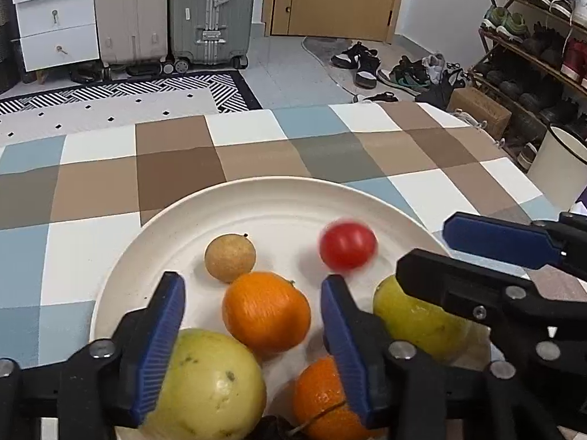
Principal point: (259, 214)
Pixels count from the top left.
Query: Please provide the camera-relative position of the large yellow guava as an (x, y, z) triple in centimeters, using the convention x right, y down, z forward.
Result: (-1.5, 8.0, 12.6)
